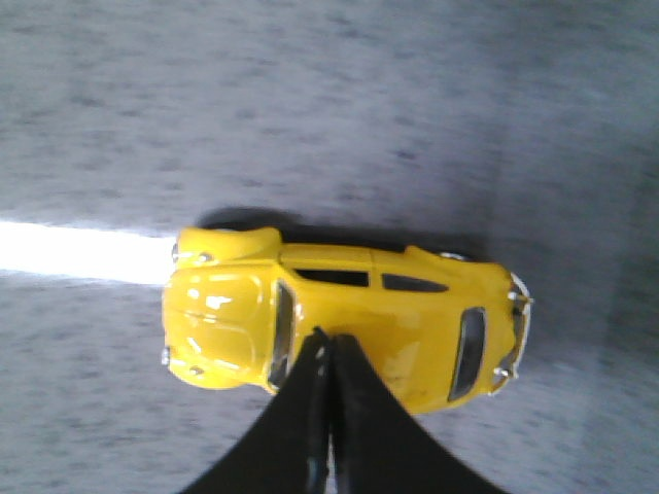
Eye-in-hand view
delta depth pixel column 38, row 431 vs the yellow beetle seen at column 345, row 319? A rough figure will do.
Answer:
Roughly 43 mm.
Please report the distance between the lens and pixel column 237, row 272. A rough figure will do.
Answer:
About 131 mm.
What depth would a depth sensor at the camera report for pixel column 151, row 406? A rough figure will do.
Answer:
168 mm or so.
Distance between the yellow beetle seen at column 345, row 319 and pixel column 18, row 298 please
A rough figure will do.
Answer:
Roughly 109 mm in a straight line.
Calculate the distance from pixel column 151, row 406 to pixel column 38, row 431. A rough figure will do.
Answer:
The distance is about 39 mm.
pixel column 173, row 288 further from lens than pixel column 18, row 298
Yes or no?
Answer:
No.
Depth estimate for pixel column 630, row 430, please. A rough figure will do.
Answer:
About 175 mm.
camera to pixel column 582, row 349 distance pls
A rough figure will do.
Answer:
Maybe 169 mm.
